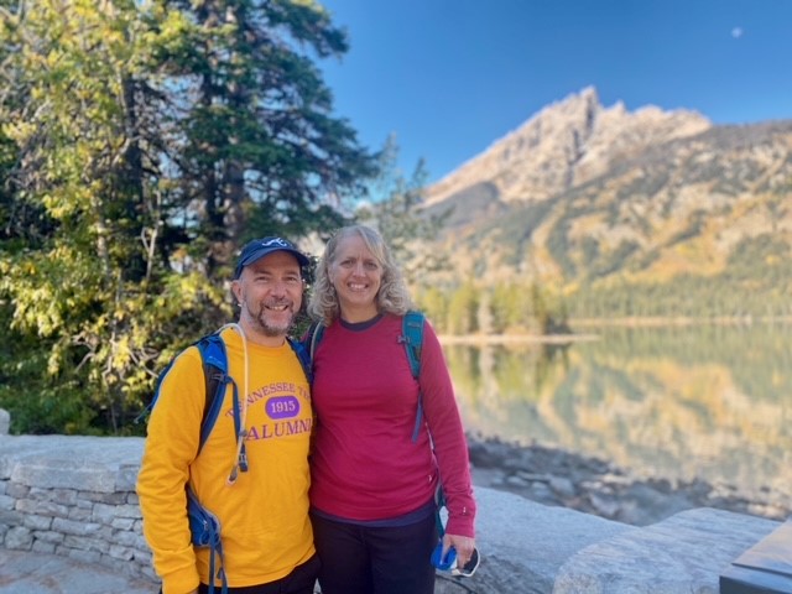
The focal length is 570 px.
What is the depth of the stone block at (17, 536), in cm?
362.5
